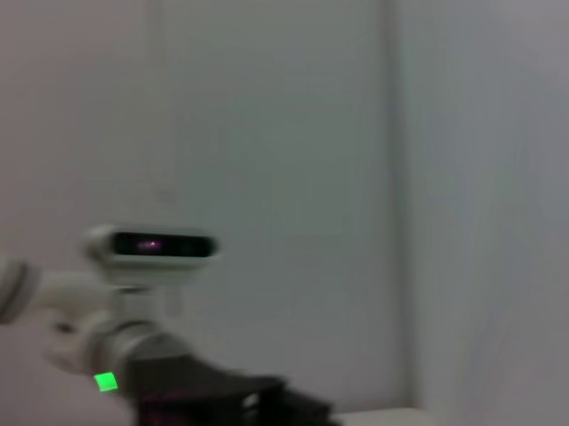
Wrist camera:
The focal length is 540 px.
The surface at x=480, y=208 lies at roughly 71.5 centimeters from the camera.
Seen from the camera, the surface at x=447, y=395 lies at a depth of 78.1 centimeters.
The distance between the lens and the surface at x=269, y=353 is 80.4 centimeters.
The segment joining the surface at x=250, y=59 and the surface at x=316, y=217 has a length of 25.4 centimeters.
